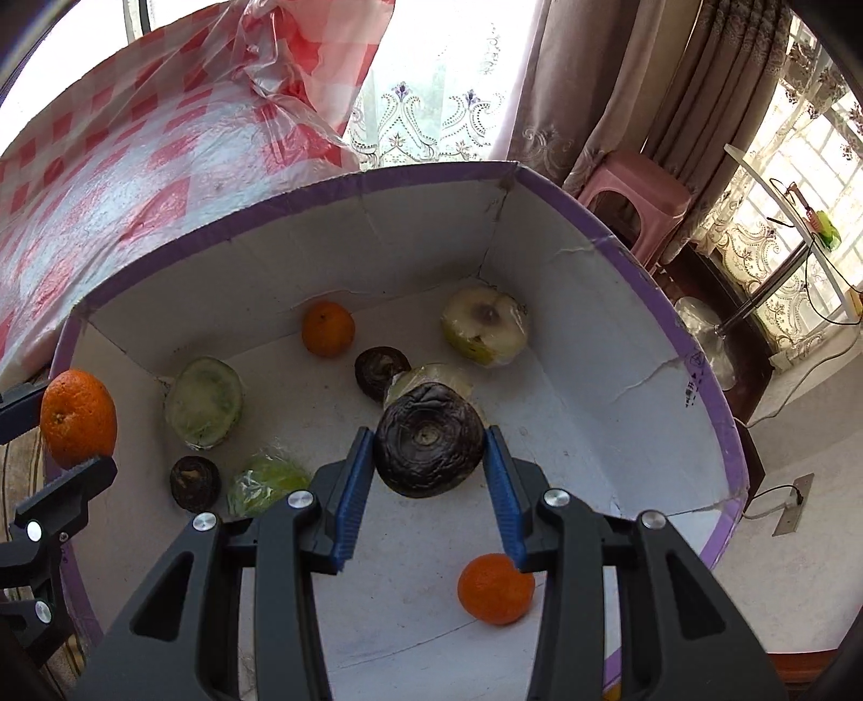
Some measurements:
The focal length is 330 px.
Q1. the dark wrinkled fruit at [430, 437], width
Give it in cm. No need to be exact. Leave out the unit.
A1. 4

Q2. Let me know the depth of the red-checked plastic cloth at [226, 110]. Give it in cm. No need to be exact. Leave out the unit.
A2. 23

